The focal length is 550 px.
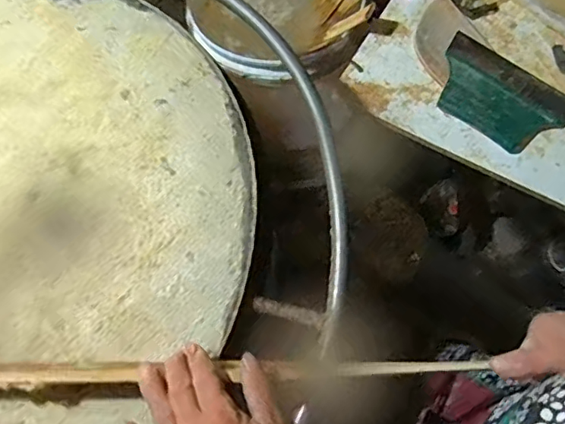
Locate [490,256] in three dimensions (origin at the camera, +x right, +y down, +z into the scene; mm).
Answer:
(543, 114, 1369)

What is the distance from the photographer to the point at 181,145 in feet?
1.896

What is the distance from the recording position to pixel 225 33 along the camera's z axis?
91.4 cm

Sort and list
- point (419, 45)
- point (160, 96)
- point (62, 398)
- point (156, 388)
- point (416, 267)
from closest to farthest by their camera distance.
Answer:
point (156, 388) < point (62, 398) < point (160, 96) < point (419, 45) < point (416, 267)

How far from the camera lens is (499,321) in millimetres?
1167

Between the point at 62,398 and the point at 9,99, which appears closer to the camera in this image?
the point at 62,398

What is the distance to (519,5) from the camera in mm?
790

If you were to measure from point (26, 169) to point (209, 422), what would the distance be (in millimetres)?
327

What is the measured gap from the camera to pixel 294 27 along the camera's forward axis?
952 millimetres

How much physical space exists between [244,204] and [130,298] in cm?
13.2

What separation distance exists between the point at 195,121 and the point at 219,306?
0.196 meters

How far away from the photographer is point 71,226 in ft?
1.837

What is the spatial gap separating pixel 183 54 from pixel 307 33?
0.402m

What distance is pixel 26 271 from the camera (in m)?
0.548

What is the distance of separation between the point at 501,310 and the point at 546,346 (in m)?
0.814

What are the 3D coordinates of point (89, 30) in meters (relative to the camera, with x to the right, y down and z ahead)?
(-0.215, -0.210, 0.644)

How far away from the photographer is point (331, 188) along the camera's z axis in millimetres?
566

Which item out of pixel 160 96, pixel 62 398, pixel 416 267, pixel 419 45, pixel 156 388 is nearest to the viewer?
pixel 156 388

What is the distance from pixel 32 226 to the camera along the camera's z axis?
563mm

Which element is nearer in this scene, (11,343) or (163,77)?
(11,343)

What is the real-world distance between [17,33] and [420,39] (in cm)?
52.5

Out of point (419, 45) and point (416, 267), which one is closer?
point (419, 45)

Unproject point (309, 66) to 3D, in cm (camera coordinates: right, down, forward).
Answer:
(4.3, -21.8, 80.2)
